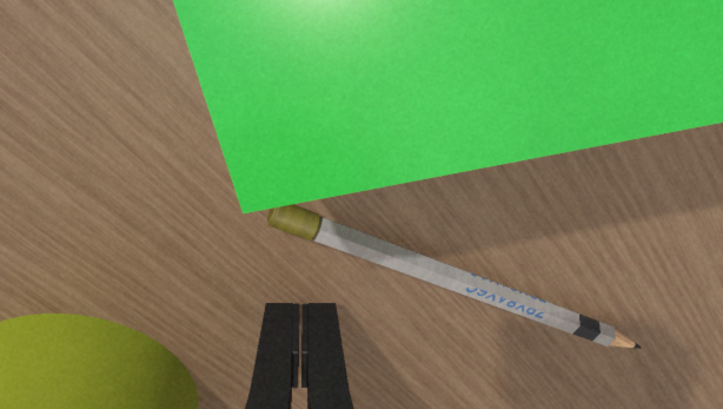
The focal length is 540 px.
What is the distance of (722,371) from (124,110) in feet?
0.669

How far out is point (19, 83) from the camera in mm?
108

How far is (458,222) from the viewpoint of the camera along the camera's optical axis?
0.467 feet

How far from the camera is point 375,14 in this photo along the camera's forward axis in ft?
0.231

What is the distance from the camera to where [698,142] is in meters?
0.137

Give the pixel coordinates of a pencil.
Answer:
(440, 274)

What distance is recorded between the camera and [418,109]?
79 mm

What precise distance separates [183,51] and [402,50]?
0.056 metres

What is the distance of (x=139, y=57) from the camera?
108mm

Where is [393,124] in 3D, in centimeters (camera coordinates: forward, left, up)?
(8.0, -0.5, 1.2)

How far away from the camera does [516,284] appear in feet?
0.517

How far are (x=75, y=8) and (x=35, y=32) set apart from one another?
1.0 cm

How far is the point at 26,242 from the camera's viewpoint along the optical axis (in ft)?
0.427

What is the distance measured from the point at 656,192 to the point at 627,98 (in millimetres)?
73

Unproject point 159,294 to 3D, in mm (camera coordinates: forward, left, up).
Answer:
(144, 55, -24)

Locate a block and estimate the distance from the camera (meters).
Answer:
(484,24), 0.073 meters
